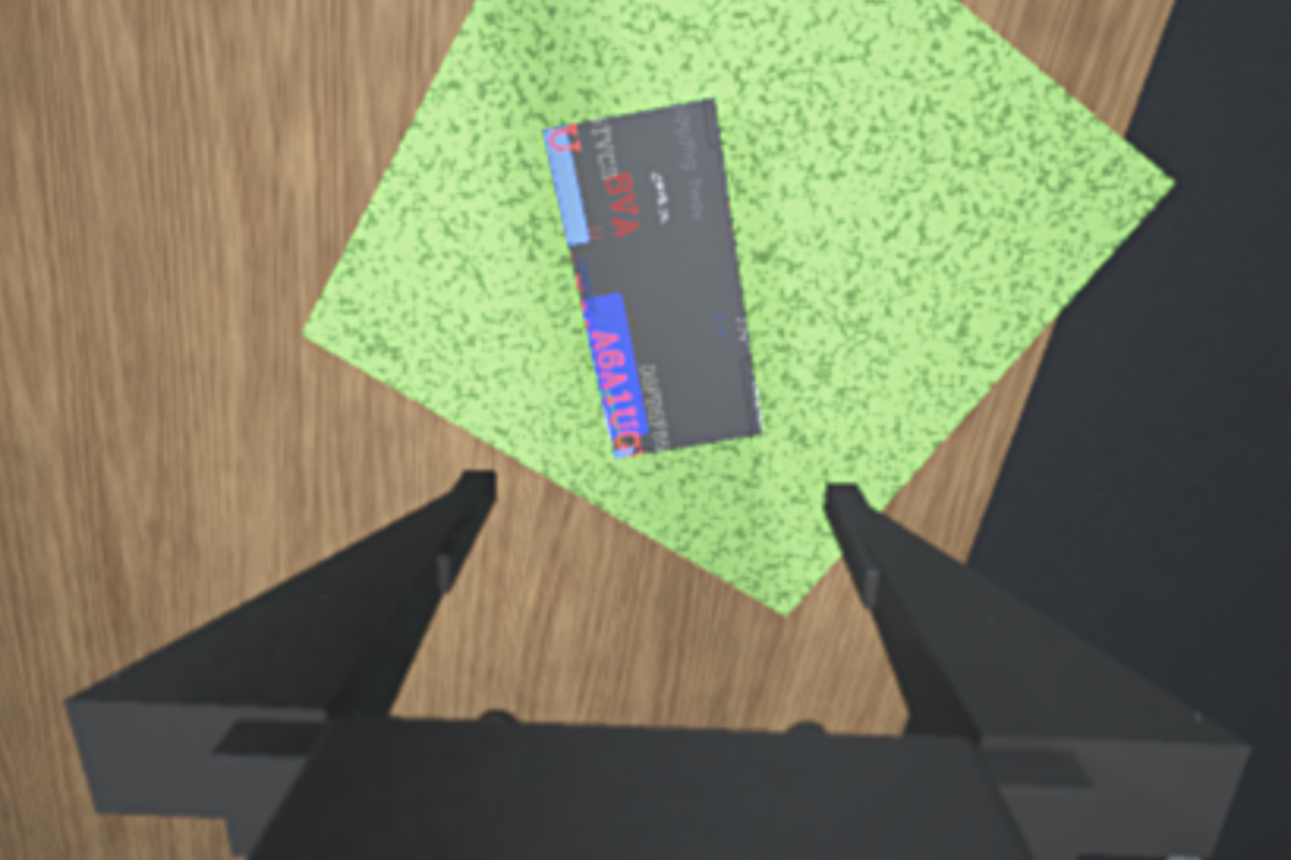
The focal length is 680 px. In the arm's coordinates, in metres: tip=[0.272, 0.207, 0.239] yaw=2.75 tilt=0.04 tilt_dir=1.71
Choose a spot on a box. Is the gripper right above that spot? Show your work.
Box: at (659, 275)
Spot straight below the gripper: (659, 303)
Error right in the picture ≈ -0.001 m
Error up in the picture ≈ 0.013 m
Picture right, in the arm's axes = (cos(yaw), sin(yaw)) = (cos(2.75), sin(2.75)) = (-0.924, 0.382)
Picture up, in the arm's axes = (-sin(yaw), cos(yaw)) = (-0.382, -0.924)
Move = error right × picture right + error up × picture up = -0.001 × (-0.924, 0.382) + 0.013 × (-0.382, -0.924) = (-0.004, -0.012) m
Goal = tip + move = (0.272, 0.207) + (-0.004, -0.012) = (0.268, 0.195) m
Length of the move = √((-0.004)² + (-0.012)²) = 0.013 m
Lined up (within 0.02 m)? 0.013 < 0.02, so yes
